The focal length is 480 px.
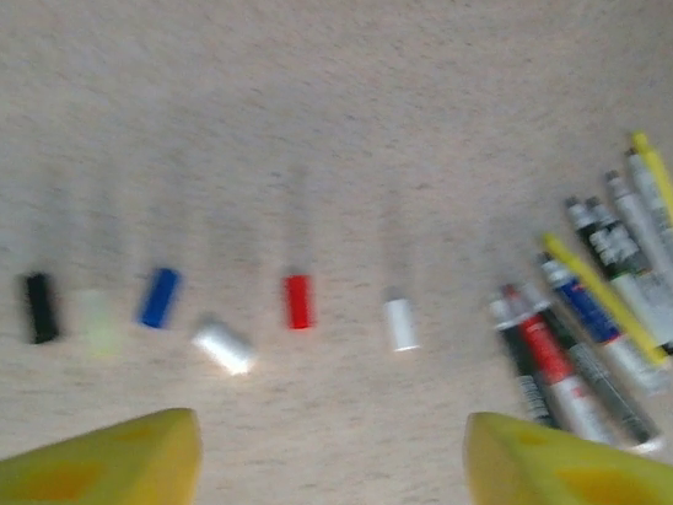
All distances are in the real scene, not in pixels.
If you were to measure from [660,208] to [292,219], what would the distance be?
0.979 ft

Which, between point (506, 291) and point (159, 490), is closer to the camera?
point (159, 490)

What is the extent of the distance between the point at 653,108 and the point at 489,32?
17.4cm

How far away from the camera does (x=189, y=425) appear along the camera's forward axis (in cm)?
8.8

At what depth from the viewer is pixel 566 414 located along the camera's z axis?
0.314 m

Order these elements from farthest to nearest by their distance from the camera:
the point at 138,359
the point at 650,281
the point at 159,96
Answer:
the point at 650,281, the point at 159,96, the point at 138,359

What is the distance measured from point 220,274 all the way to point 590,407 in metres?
0.256

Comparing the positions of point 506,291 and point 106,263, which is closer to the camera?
point 106,263

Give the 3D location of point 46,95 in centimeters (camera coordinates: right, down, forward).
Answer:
(-18.8, -10.2, 30.3)

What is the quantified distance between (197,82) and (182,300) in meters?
0.158

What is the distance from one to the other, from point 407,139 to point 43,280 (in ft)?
0.856

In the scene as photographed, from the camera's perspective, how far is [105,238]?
0.920 ft

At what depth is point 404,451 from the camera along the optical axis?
0.281m

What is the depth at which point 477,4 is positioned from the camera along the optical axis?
443mm

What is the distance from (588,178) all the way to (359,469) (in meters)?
0.299

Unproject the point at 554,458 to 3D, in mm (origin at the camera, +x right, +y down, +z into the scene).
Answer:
(32, 31, 71)

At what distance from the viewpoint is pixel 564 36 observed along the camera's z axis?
459 millimetres

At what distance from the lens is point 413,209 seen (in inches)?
13.56

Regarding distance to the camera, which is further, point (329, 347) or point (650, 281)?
point (650, 281)

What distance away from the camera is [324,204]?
327mm

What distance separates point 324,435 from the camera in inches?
10.75

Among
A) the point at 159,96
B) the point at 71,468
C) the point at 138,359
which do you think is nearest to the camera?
the point at 71,468

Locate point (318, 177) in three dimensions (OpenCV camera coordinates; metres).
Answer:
(-0.013, -0.052, 0.334)
